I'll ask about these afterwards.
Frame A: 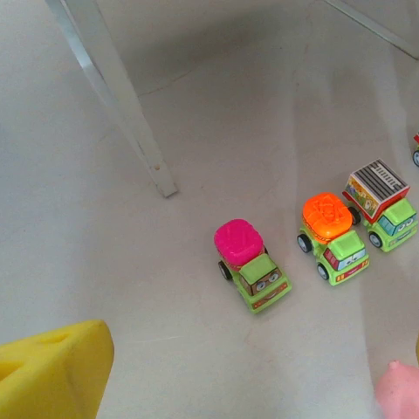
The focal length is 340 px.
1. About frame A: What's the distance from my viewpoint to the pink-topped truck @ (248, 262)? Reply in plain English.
The range from the camera to the pink-topped truck @ (248, 262) is 197 millimetres.
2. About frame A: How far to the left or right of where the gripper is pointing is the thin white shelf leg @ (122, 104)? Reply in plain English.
The left/right displacement of the thin white shelf leg @ (122, 104) relative to the tool tip is 78 millimetres left.
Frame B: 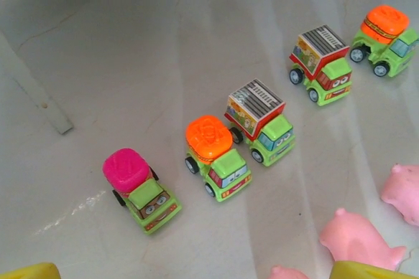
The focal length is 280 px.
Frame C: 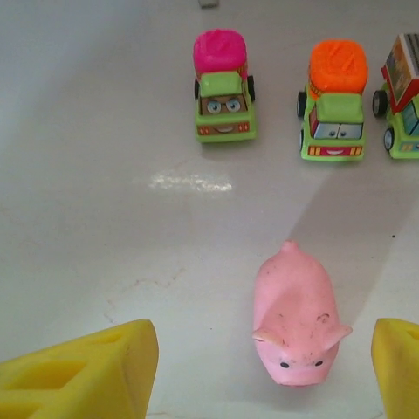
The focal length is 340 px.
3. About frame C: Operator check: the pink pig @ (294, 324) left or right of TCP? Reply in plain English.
To line up with the pink pig @ (294, 324), the gripper must shift right.
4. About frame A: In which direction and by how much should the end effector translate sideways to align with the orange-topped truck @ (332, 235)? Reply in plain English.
Seen from the wrist camera, the orange-topped truck @ (332, 235) is offset from the fingertips by 41 millimetres right.
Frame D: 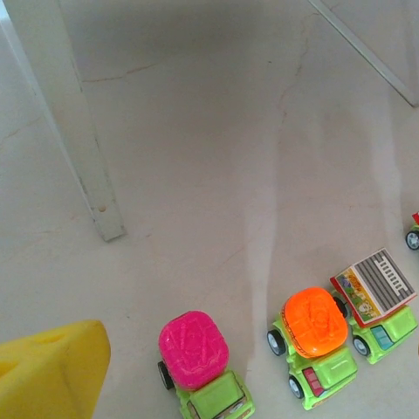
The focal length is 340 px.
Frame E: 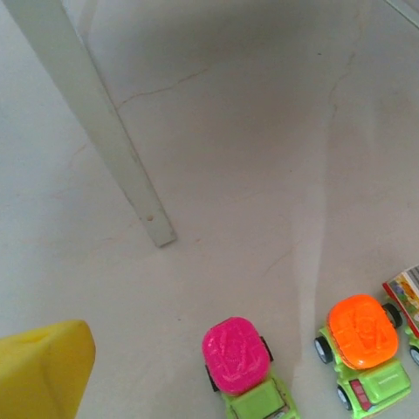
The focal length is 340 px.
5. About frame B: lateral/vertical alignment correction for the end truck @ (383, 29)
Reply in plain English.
The horizontal and vertical correction to target the end truck @ (383, 29) is 148 millimetres right and 78 millimetres up.
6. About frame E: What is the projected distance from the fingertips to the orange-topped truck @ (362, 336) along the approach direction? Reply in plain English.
Ignoring sideways offset, the orange-topped truck @ (362, 336) is ahead of the fingertips along the gripper's pointing direction by 38 millimetres.
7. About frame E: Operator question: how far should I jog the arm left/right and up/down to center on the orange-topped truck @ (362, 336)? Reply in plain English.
Aiming the tool tip at the orange-topped truck @ (362, 336) without moving forward requires 42 millimetres right and 39 millimetres down.
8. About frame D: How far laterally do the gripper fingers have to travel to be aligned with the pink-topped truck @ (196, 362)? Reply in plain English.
The lateral shift required before the jaws line up with the pink-topped truck @ (196, 362) is 26 millimetres left.
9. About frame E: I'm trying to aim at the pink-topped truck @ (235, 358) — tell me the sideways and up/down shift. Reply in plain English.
To center the pink-topped truck @ (235, 358) on the tool axis, the gripper moves 11 millimetres left and 45 millimetres down.
